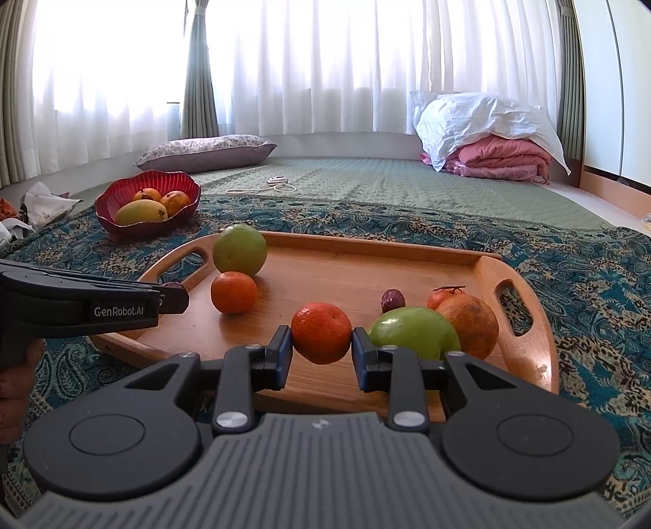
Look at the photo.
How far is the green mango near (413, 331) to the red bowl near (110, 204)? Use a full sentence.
The red bowl near (110, 204) lies at a distance from the green mango near (413, 331) of about 58.6 centimetres.
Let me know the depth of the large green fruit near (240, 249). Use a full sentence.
Measured from the camera, the large green fruit near (240, 249) is 29.1 centimetres away.
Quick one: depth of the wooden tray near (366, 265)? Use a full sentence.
The wooden tray near (366, 265) has a depth from the camera of 34.9 centimetres.
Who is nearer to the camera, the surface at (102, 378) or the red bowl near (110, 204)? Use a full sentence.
In the comparison between the surface at (102, 378) and the red bowl near (110, 204), the closer to the camera is the surface at (102, 378).
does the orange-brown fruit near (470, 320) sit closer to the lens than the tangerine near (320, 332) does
No
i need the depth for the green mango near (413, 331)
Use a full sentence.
The green mango near (413, 331) lies at roughly 15.5 centimetres from the camera.
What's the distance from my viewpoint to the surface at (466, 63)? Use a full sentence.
The distance from the camera to the surface at (466, 63) is 127.0 centimetres.
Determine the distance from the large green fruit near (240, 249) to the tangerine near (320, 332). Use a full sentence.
The segment joining the large green fruit near (240, 249) and the tangerine near (320, 332) has a length of 18.2 centimetres.
